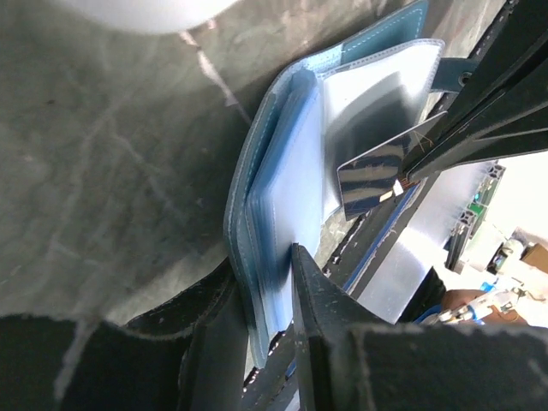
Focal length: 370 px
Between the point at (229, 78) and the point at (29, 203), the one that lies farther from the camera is the point at (229, 78).
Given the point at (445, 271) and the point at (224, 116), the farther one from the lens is the point at (445, 271).
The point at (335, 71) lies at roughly 0.14 meters from the camera.
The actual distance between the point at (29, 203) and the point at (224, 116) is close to 0.06 meters.
